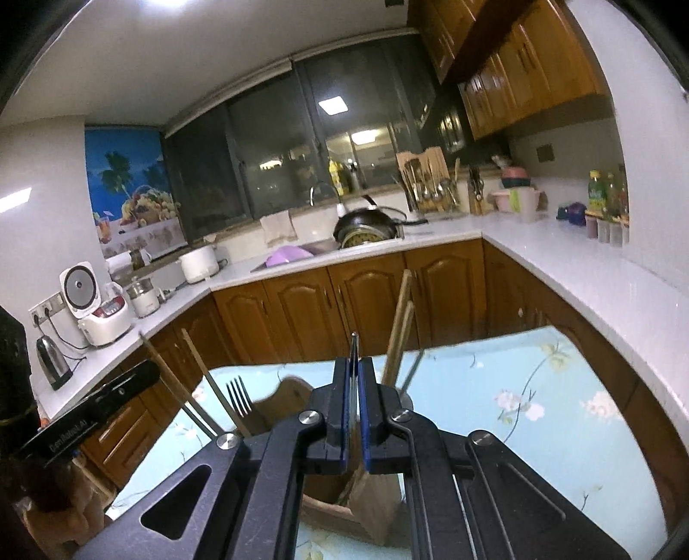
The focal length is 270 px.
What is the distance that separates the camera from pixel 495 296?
1014mm

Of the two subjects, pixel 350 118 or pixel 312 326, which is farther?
pixel 350 118

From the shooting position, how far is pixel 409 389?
39.6 cm

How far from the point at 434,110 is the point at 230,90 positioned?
1.567 meters

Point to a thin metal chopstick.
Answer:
[354, 340]

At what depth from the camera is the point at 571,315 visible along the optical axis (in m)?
0.423

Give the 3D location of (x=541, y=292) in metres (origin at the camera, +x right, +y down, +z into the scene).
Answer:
(0.511, -0.007, 0.569)

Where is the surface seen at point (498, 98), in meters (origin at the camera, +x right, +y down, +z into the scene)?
(0.716, -0.945, 0.858)

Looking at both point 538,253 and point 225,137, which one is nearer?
point 538,253

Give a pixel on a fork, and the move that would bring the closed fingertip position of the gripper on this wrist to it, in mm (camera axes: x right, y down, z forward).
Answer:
(239, 396), offset (-108, 63, 101)

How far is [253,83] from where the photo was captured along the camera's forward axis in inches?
57.07

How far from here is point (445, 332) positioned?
1.269m

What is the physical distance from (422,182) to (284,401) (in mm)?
1407

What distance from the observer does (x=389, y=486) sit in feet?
0.635

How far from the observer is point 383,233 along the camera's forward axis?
3.978ft

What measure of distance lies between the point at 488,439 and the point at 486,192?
5.524 ft

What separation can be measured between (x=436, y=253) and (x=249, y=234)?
4.368ft

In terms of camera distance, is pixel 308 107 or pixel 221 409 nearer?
pixel 221 409

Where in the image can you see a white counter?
[581, 293]

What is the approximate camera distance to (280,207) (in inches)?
72.85
